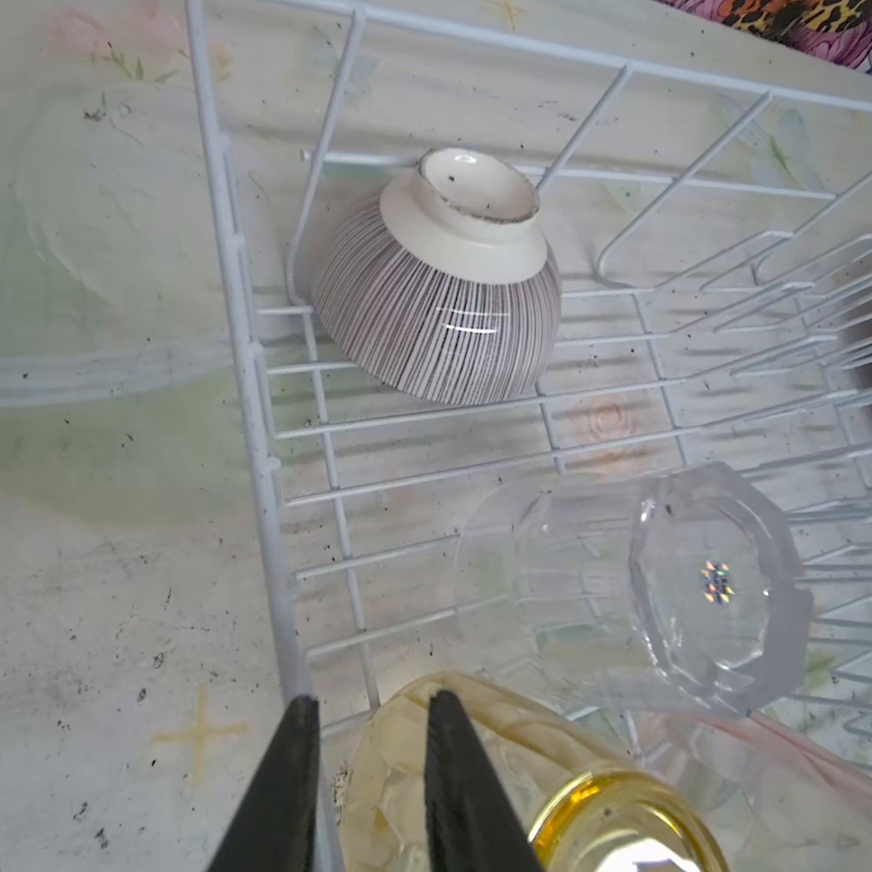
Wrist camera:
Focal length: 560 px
Is the gripper more to the left than the rack at (720,347) is? Yep.
Please give the three-axis offset from the jaws to the bowl at (437,288). (Unit: centimeters) 2 centimeters to the right, 3 centimeters up and 14 centimeters forward.
How far does the hand need to go straight ahead to be even with the rack at (720,347)? (Unit: centimeters) 28 centimeters.
